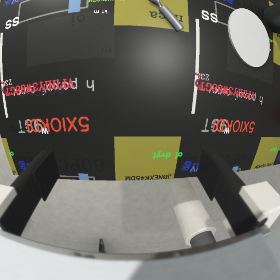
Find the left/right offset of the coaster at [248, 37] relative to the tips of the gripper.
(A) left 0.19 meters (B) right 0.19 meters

(B)

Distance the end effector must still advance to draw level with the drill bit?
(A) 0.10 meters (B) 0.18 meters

(A)

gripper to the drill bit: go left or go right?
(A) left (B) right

(B)

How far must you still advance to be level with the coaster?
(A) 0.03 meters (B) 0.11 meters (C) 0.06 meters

(B)

